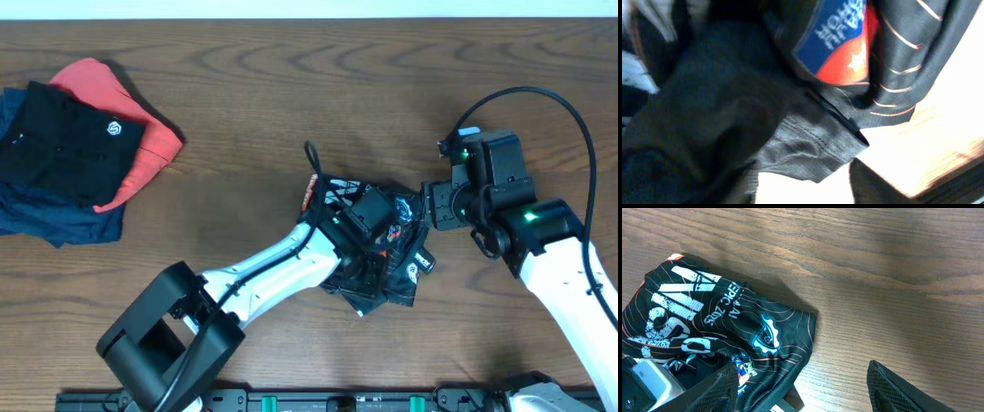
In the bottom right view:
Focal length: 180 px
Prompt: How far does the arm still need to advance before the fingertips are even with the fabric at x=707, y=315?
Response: Close to 121 mm.

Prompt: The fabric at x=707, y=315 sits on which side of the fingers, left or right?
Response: left

